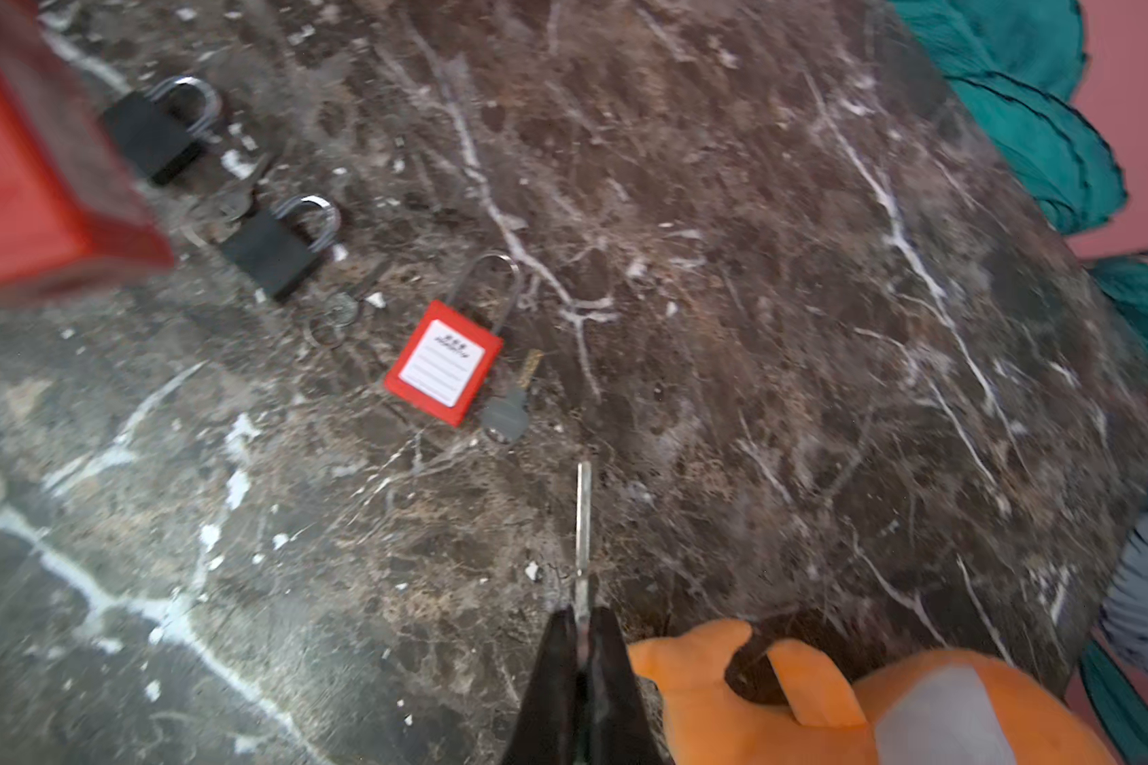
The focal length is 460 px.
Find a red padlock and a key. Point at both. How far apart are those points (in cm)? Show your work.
Red padlock: at (443, 364), depth: about 21.6 cm
Key: at (502, 418), depth: about 23.6 cm
Difference in the image plane: about 3.5 cm
Depth difference = 23.6 - 21.6 = 2.0 cm
Distance = sqrt(difference in the image plane^2 + depth difference^2) = sqrt(3.5^2 + 2.0^2) = 4.0 cm
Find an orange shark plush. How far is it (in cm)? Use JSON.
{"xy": [951, 706], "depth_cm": 20.9}
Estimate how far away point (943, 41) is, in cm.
39.6
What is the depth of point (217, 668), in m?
0.193
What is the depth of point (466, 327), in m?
0.222
